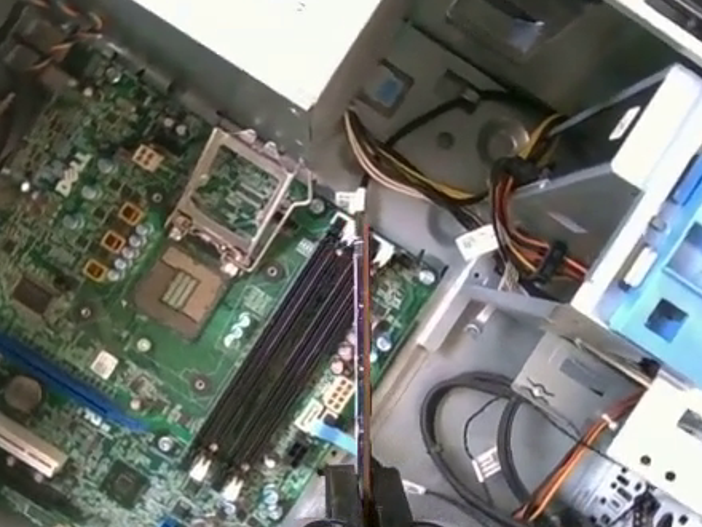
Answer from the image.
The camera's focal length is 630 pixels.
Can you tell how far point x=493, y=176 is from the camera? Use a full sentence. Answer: In camera coordinates, point x=493, y=176 has a depth of 29.9 centimetres.
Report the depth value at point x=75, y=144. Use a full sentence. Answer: From the lens, point x=75, y=144 is about 33.9 centimetres away.
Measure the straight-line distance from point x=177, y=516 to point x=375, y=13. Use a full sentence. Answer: The distance separating point x=177, y=516 and point x=375, y=13 is roughly 28.3 centimetres.
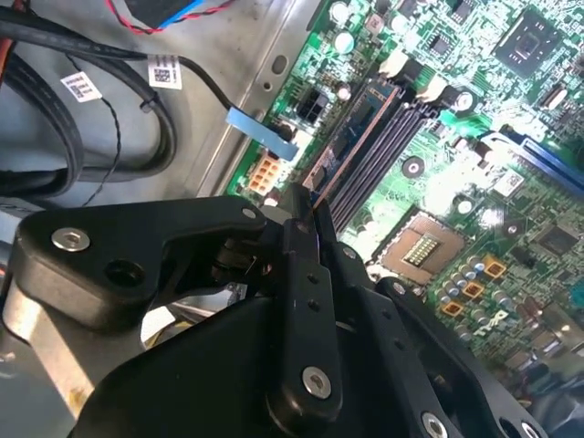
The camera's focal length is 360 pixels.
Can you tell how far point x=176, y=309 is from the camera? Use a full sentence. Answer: In camera coordinates, point x=176, y=309 has a depth of 23.8 centimetres.
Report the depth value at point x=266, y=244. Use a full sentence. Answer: From the lens, point x=266, y=244 is about 11.1 centimetres away.
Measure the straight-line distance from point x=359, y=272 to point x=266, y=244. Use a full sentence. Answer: The distance separating point x=359, y=272 and point x=266, y=244 is roughly 3.1 centimetres.
